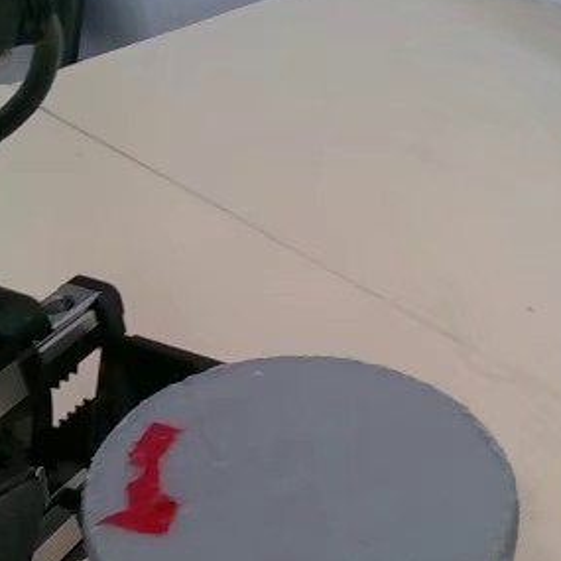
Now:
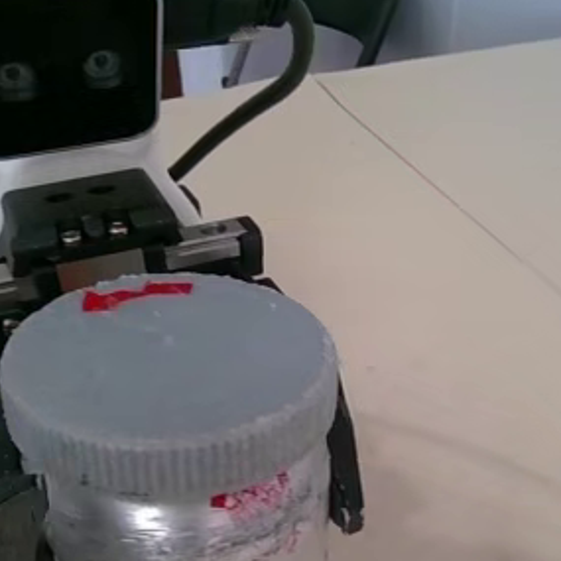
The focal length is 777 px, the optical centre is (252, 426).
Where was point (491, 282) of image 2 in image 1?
[274, 282]
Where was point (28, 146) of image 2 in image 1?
moved
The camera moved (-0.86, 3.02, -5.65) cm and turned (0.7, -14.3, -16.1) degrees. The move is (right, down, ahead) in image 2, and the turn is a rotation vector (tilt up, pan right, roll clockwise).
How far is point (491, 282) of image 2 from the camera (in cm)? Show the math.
Match in image 1: (274, 282)
Lens distortion: small
Without the rotation = (274, 282) rotated by (-0.7, 14.3, 16.1) degrees = (511, 326)
Disparity in y = 326 − 282 = 44 px
Pixels from centre = 326 − 426 = -100 px
Depth = (focal length × move down − pixels from centre × move ahead) / disparity = (777 × 3.02 − (-100) × (-5.65)) / 44 = (2346.54 − 565) / 44 = 1781.54 / 44 = 40.5 cm
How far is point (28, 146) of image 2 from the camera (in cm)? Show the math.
Match in image 1: it moved, so can't triangulate
Depth by eye ≈ 16.9 cm
